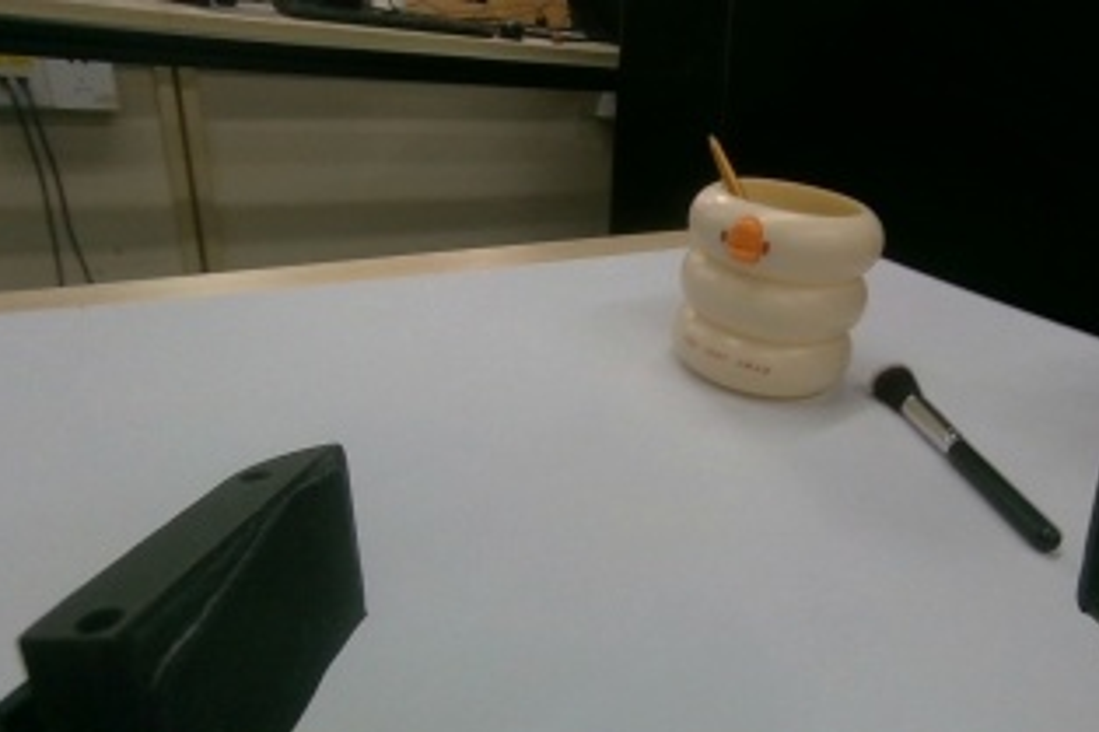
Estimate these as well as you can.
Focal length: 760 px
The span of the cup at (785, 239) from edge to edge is 10 cm.
